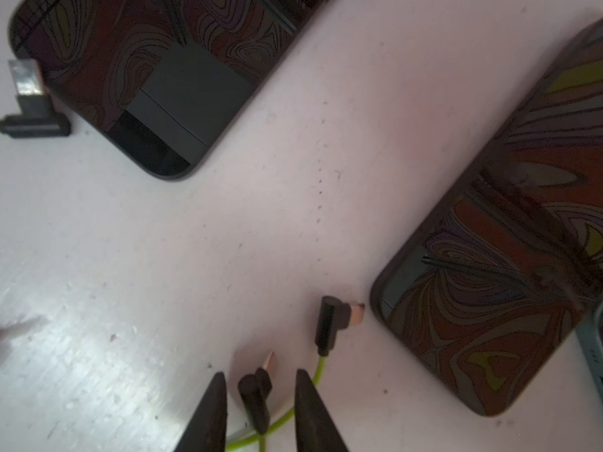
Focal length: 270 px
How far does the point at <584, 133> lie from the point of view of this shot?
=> About 12.9 cm
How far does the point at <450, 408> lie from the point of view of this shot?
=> About 12.6 cm
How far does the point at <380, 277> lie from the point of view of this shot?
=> About 11.4 cm
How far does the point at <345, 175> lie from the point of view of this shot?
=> About 11.2 cm
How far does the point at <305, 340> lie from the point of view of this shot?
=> About 10.9 cm
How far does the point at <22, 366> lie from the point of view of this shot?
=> About 8.2 cm
